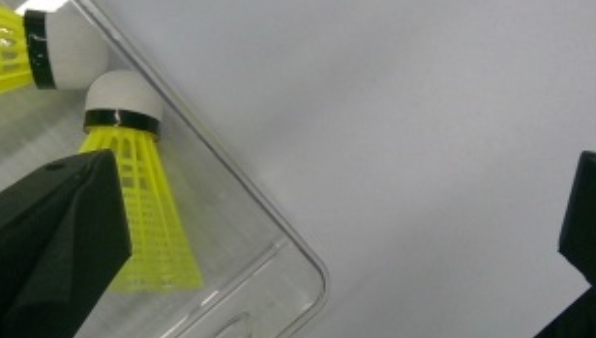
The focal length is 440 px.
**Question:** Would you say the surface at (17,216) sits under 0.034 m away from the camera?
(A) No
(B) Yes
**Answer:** (A) No

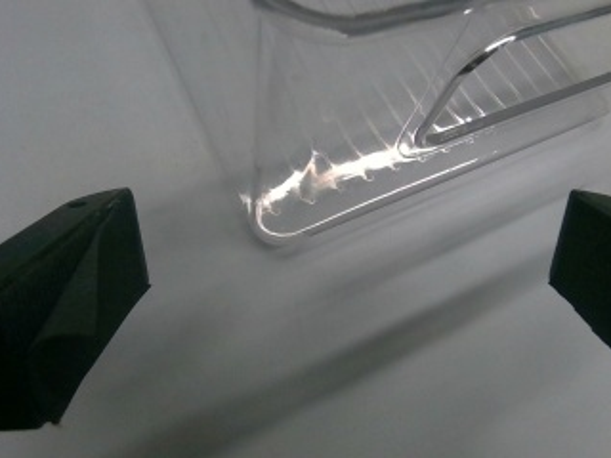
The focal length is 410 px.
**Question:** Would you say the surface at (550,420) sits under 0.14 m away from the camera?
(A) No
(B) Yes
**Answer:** (B) Yes

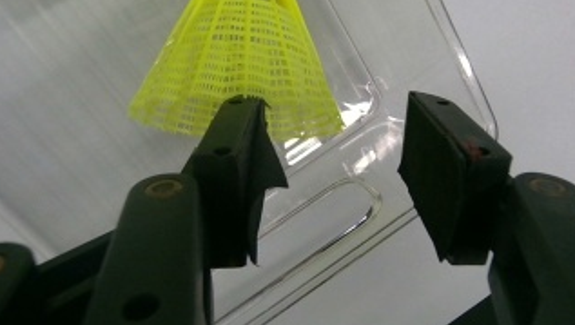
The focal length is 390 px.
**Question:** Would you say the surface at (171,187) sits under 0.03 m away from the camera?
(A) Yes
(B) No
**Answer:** (B) No

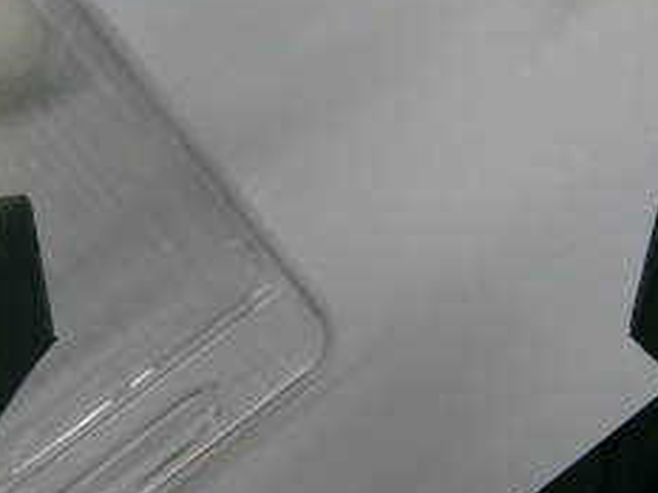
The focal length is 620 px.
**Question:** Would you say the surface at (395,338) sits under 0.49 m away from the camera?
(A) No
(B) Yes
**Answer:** (B) Yes

